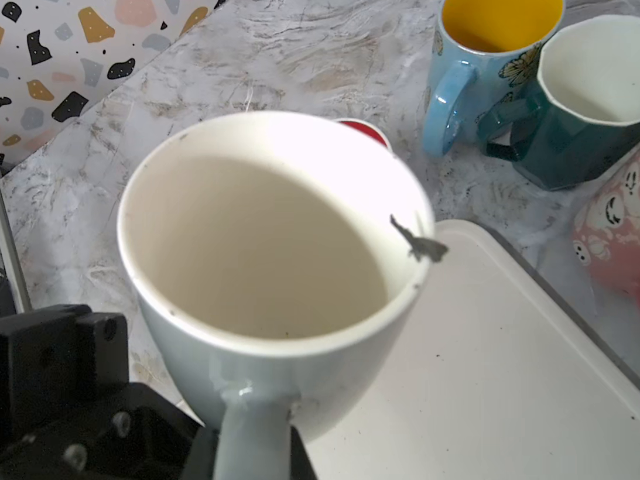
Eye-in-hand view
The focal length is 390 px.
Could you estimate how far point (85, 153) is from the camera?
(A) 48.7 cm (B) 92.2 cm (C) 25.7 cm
(A) 48.7 cm
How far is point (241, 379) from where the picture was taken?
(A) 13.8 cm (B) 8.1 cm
(B) 8.1 cm
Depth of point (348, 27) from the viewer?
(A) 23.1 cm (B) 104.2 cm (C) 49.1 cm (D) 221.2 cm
(C) 49.1 cm
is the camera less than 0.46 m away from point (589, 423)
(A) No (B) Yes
(B) Yes
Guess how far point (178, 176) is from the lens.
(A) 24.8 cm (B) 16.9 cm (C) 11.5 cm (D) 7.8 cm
(C) 11.5 cm
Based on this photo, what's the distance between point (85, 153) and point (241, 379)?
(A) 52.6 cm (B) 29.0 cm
(A) 52.6 cm
